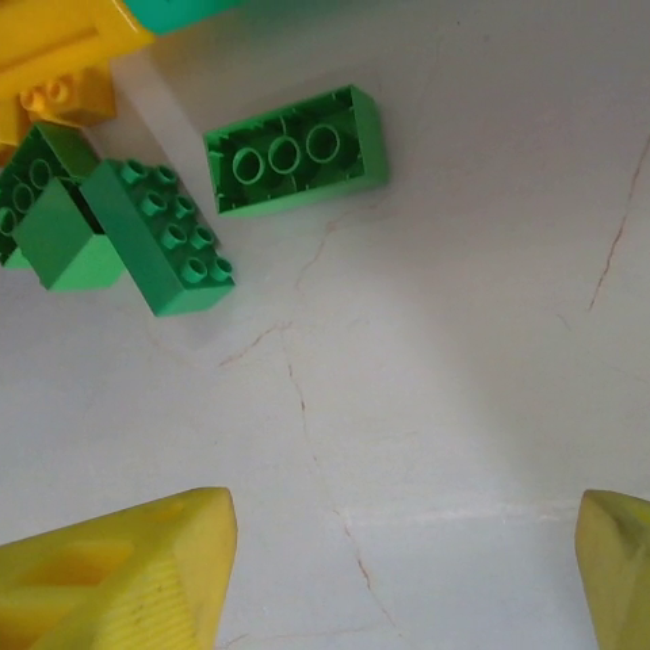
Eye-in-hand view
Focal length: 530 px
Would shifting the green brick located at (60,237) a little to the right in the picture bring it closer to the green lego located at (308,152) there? yes
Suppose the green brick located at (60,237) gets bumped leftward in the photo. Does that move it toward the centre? no
